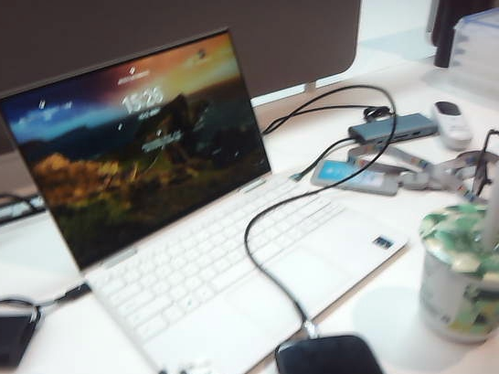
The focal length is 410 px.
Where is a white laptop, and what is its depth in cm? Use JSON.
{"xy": [143, 150], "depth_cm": 47.7}
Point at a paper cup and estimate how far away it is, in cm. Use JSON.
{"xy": [459, 292], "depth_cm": 31.3}
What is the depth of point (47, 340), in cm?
39.2
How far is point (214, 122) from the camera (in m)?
0.524
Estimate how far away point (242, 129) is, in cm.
54.9
